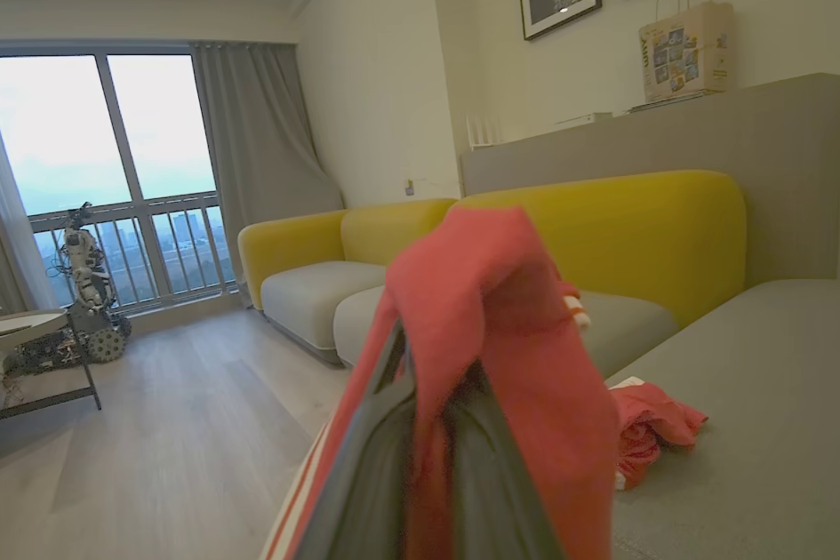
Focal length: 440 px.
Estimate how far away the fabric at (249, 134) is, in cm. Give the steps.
Actual size ~ 77.6 cm
Edge pixels: (210, 143), (309, 123)
Apparent size = sqrt((309 - 210)**2 + (143 - 123)**2) = 101 px
Depth = focal length * actual size / apparent size = 440 * 77.6 / 101 = 338.1 cm
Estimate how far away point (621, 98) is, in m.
1.812
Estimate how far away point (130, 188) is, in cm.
323.2
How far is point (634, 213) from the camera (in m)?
1.246
